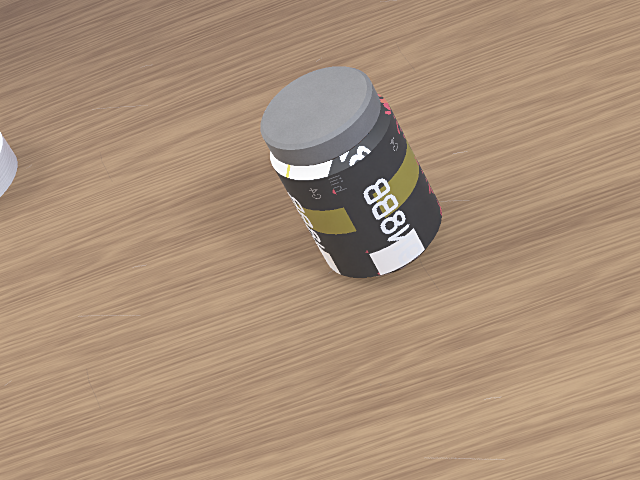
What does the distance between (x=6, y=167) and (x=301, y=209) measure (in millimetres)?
284

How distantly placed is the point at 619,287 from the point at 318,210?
6.13 inches

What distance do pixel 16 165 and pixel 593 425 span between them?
0.48 meters

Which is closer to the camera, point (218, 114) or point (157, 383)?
point (157, 383)

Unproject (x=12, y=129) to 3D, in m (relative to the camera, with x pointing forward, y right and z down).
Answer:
(1.452, -0.189, -0.068)

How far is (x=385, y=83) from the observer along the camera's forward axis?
1.33 m

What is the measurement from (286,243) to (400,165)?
110 mm

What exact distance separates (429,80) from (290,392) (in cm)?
23.0

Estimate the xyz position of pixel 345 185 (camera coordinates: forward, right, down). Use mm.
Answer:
(1160, 13, -27)

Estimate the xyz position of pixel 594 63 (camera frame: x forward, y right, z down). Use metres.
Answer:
(1.263, 0.147, -0.094)

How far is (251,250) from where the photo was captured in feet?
4.16

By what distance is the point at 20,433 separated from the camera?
48.57 inches

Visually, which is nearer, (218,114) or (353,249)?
(353,249)

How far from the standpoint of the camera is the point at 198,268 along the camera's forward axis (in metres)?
1.27

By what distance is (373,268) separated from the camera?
3.922 ft

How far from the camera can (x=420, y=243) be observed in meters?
1.20

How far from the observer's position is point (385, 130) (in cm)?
116.3

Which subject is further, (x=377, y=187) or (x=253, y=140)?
(x=253, y=140)

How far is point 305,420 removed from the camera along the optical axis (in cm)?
115.1

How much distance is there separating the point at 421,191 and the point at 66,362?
21.9cm

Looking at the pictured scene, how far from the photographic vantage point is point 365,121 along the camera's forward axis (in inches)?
45.39
